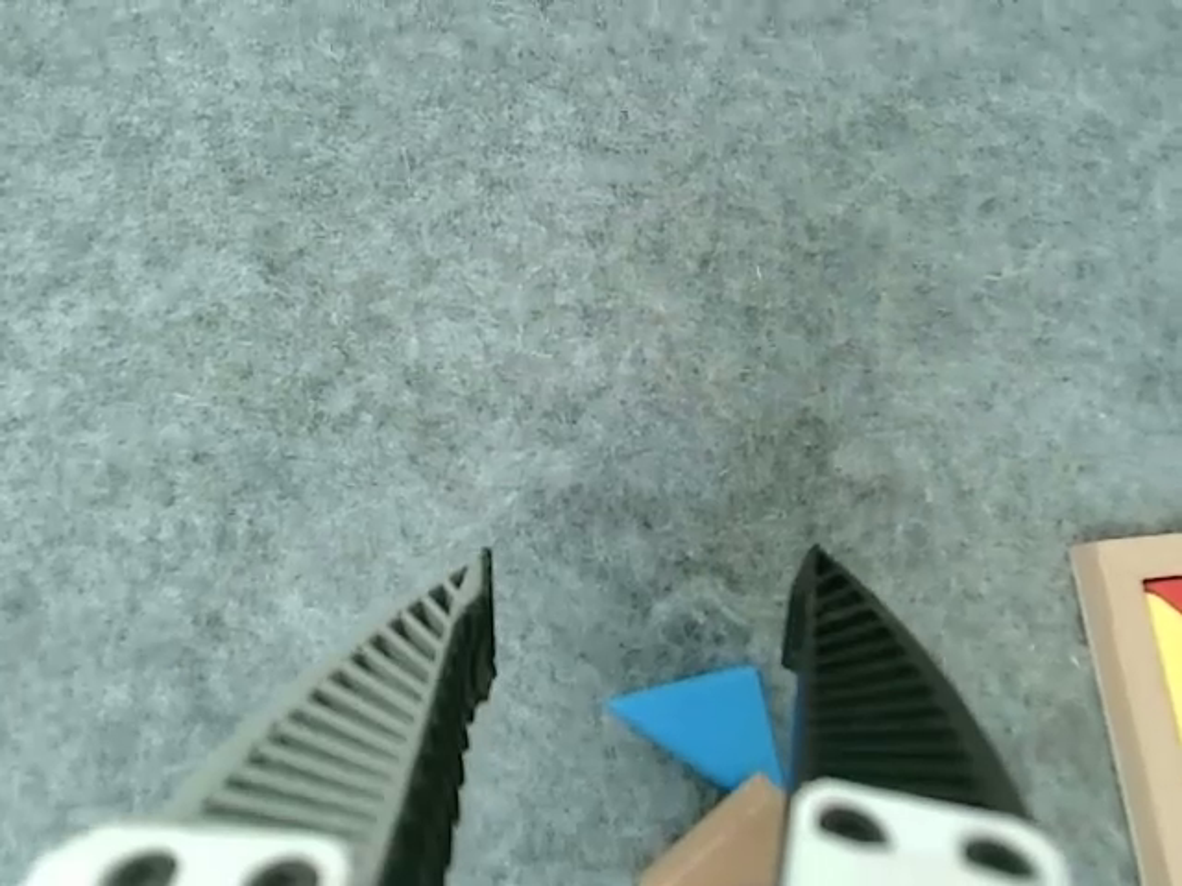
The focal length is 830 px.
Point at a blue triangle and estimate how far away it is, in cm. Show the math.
Position in the image: (711, 722)
Endpoints: (681, 679), (706, 777)
Size in the image = sqrt((706 - 681)^2 + (777 - 679)^2) = 101 px
Physical size: about 2.0 cm
Depth = focal length * physical size / size in the image = 830 * 2.0 / 101 = 16.4 cm
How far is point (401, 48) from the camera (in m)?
0.21
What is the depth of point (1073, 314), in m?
0.21
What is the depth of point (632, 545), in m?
0.19
